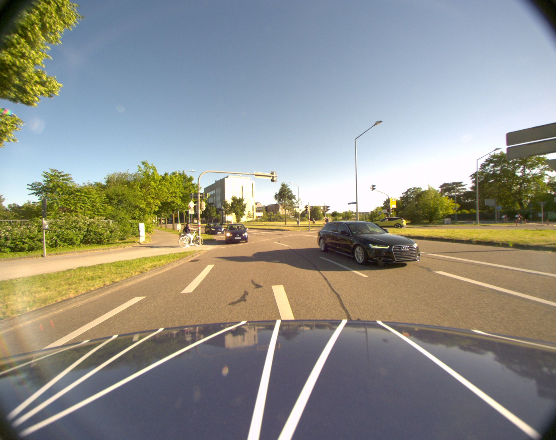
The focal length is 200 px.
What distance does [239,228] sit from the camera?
51.8ft

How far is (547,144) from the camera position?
7768mm

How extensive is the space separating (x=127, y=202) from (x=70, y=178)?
168 inches

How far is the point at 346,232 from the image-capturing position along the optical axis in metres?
9.15

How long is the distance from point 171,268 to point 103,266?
3.08 metres

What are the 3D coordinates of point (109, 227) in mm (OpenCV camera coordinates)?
(-13838, 444, 15899)

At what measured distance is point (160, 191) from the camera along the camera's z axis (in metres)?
21.8

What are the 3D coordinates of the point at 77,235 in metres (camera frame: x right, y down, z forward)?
(-13.81, 0.92, 13.41)

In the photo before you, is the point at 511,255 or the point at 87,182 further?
the point at 87,182

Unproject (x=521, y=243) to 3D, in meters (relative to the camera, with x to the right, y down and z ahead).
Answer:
(10.45, 0.93, 8.42)

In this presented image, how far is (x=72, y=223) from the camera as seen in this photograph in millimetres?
13676

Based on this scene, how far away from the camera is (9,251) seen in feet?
35.6

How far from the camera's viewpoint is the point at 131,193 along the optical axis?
19097mm

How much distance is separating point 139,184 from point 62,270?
15.6 meters

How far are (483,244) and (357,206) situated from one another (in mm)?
11301

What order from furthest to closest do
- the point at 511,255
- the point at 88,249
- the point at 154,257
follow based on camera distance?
1. the point at 88,249
2. the point at 154,257
3. the point at 511,255

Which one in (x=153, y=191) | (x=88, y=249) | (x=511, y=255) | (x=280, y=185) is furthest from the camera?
(x=280, y=185)

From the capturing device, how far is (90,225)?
46.9 ft

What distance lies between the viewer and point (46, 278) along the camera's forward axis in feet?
20.5

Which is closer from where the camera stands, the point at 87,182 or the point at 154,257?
the point at 154,257

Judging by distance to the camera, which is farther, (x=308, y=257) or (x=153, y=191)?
(x=153, y=191)

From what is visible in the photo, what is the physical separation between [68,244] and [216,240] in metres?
9.60

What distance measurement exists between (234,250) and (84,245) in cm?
1188
